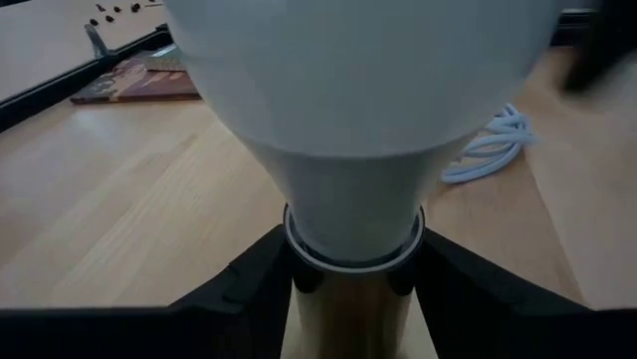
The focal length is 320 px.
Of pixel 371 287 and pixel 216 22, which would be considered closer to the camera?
pixel 216 22

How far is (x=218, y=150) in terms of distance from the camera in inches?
10.28

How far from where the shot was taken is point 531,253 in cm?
16.6

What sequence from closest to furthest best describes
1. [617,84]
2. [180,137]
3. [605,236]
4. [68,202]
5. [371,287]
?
[371,287], [605,236], [68,202], [180,137], [617,84]

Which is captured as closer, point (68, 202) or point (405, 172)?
point (405, 172)

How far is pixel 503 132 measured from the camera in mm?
219

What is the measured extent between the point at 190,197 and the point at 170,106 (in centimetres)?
15.9

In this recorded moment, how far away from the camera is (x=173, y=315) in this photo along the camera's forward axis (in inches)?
1.39

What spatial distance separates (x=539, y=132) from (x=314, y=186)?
264 millimetres

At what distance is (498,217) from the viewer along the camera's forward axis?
186 millimetres

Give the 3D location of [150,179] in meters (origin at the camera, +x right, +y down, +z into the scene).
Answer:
(-0.126, -0.002, 0.237)

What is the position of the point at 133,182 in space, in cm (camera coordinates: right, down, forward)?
(-13.8, 0.1, 23.5)

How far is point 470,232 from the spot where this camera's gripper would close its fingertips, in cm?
10.1

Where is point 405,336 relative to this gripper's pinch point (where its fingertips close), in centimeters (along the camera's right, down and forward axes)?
(2.6, 4.7, 2.8)

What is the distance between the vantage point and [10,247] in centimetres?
19.3

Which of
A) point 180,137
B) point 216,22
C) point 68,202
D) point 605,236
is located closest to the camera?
point 216,22

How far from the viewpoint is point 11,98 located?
33.6 centimetres

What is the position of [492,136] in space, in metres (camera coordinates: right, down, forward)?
(0.116, -0.031, 0.218)

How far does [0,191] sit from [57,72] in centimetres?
27.2

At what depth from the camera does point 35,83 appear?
1.321ft

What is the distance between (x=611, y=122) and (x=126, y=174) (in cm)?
38.5

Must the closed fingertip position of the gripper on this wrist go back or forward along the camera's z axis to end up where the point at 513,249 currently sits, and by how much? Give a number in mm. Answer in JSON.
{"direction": "forward", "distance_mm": 59}

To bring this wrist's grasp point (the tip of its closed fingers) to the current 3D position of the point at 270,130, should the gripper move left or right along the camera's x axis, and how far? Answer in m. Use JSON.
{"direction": "left", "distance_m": 0.018}

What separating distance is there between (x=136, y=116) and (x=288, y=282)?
30.4 centimetres

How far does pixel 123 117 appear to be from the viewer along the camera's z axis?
32.1 cm

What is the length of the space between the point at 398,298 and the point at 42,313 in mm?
79

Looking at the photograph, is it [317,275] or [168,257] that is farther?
[168,257]
